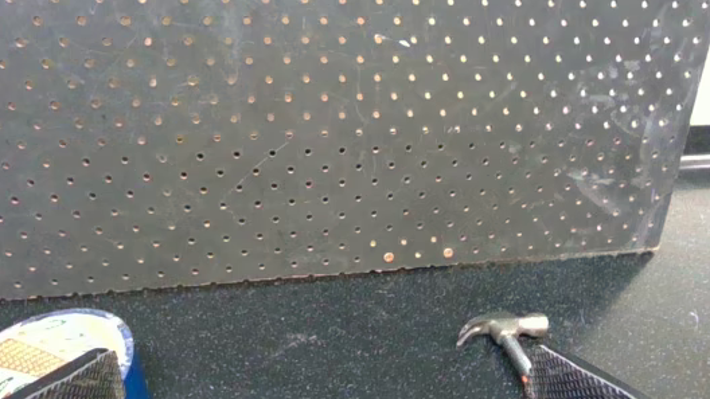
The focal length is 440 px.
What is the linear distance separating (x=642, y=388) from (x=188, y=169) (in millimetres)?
330

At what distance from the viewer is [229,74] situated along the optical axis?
0.29m

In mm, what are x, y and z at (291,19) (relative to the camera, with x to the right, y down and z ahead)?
(-43, -118, 292)

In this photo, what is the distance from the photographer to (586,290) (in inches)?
14.39

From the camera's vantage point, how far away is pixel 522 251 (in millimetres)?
391

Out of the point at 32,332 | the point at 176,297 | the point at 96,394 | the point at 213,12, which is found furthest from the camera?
the point at 176,297

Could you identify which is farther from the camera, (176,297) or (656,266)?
(656,266)

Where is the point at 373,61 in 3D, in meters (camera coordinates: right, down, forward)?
(0.012, -0.096, 0.312)

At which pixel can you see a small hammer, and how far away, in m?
(506, 335), 0.297 m

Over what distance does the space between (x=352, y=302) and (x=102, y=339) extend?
172mm

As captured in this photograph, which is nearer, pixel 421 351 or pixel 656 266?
pixel 421 351

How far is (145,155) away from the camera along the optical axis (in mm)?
298

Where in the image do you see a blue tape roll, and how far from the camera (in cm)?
[26,368], 21.8 cm

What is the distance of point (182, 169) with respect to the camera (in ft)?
1.01

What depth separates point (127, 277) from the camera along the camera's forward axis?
32.2cm

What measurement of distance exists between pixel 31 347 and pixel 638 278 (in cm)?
44.4

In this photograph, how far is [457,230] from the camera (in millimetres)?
369

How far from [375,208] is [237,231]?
108 mm

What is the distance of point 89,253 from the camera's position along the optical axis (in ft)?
1.02
